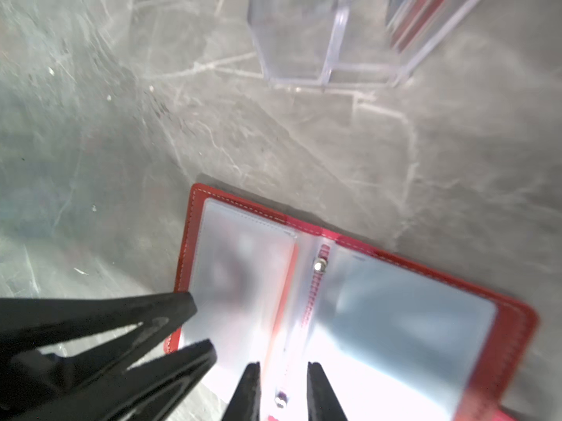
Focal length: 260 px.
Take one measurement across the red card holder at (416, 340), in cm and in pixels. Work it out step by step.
True span ≈ 16.5 cm
Opposite edges: (175, 284), (497, 406)
Span in the image = sqrt((497 - 175)^2 + (406 - 284)^2) = 344 px
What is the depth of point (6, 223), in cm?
25.0
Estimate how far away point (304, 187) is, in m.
0.127
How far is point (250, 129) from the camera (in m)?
0.135
